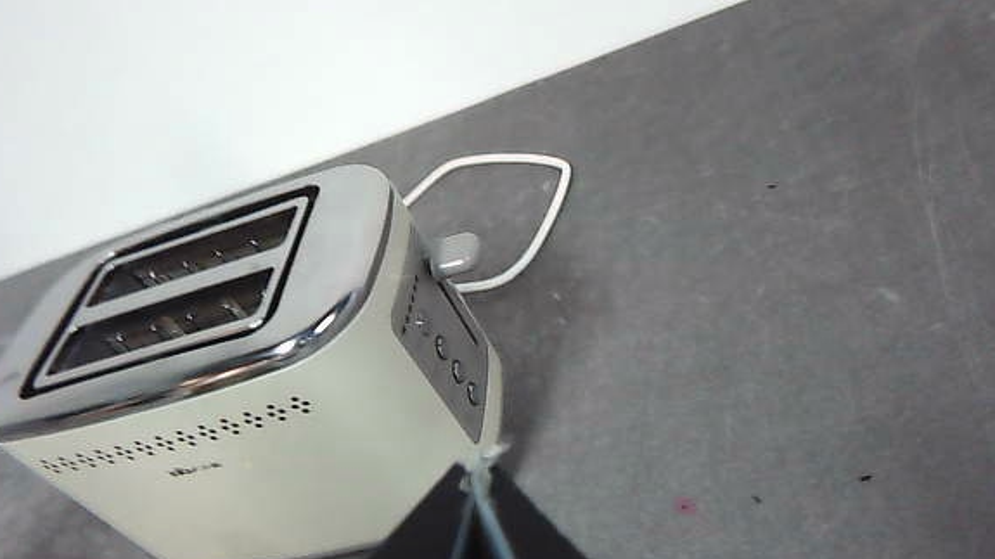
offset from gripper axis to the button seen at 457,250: Left by 1.6 centimetres, down by 4.2 centimetres.
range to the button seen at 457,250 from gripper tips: 30.1 centimetres.
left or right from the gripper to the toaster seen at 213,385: Left.
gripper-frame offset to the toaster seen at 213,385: Left by 12.6 centimetres, down by 8.3 centimetres, forward by 21.2 centimetres.
